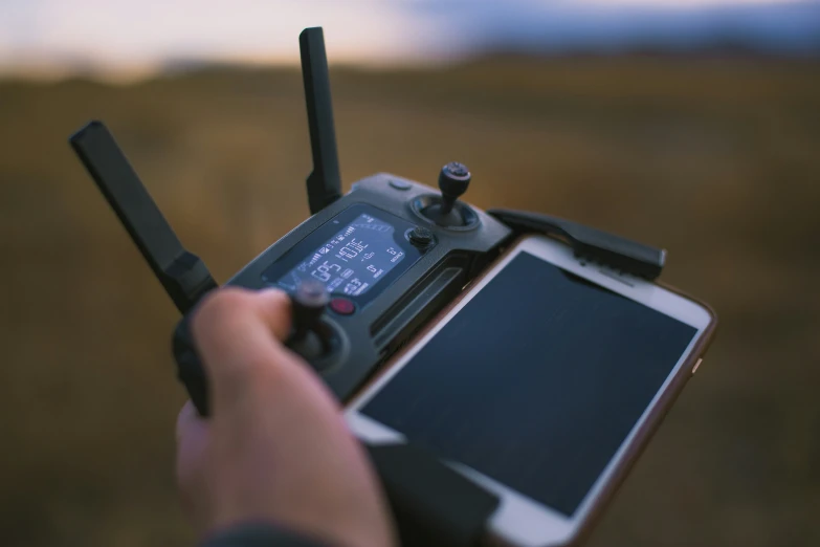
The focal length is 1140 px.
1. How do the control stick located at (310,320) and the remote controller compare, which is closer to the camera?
The control stick
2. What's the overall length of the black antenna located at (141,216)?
73 mm
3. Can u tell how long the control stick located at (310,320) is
26 mm
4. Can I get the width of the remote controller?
140 mm
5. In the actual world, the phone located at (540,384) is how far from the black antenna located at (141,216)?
153 mm
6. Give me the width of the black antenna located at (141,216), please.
13 mm
